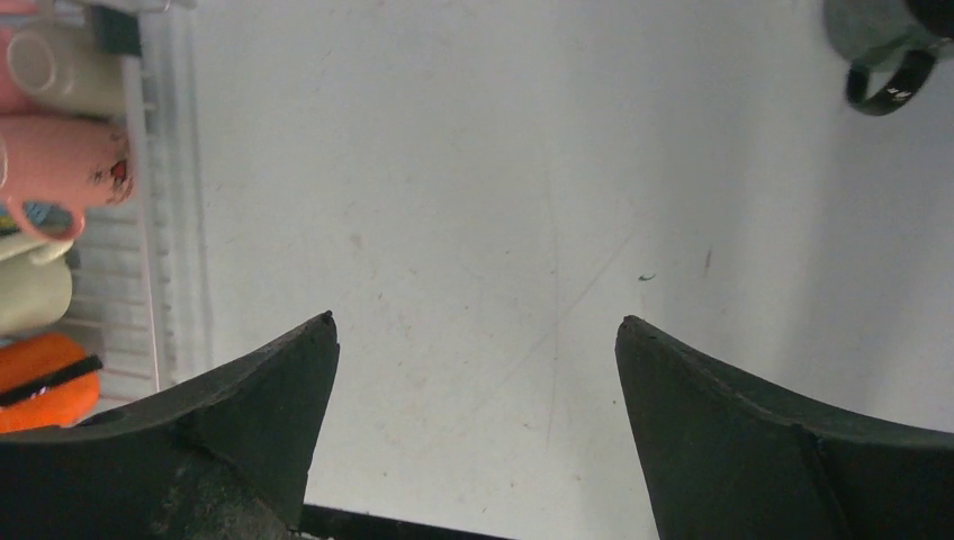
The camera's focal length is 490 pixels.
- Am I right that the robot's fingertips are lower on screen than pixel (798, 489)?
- No.
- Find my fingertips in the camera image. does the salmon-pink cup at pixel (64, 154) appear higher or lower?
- In the camera image, the salmon-pink cup at pixel (64, 154) appears higher than the fingertips.
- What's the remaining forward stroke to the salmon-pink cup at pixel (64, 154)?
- Looks like 19.5 centimetres.
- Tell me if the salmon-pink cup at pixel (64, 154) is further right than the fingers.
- No.
